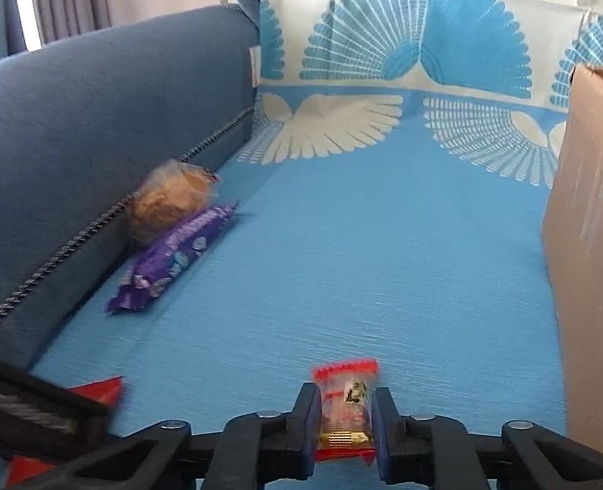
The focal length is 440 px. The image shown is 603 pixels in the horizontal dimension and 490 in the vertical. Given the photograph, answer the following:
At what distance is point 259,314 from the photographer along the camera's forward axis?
9.77 inches

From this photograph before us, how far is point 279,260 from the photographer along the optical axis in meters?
0.291

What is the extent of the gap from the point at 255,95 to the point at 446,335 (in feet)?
1.330

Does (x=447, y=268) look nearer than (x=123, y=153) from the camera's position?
Yes

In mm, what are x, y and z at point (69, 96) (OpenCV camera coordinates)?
(-164, -107, 267)

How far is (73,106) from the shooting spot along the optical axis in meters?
0.270

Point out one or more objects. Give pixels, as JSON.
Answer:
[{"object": "small red-ended candy", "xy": [345, 408]}]

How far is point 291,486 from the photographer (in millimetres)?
156

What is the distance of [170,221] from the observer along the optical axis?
315 mm

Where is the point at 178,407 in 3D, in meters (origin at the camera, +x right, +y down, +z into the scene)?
(-0.061, 0.076, 0.197)

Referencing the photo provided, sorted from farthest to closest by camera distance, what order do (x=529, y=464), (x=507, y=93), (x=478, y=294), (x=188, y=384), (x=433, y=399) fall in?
(x=507, y=93)
(x=478, y=294)
(x=188, y=384)
(x=433, y=399)
(x=529, y=464)

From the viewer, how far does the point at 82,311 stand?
27.5 centimetres

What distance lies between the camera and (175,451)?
7.8cm

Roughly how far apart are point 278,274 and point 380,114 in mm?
293

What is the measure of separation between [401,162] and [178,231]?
22.2cm

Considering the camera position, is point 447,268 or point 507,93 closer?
point 447,268

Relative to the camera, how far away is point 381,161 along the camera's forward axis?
415mm

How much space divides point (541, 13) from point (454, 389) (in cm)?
46.4
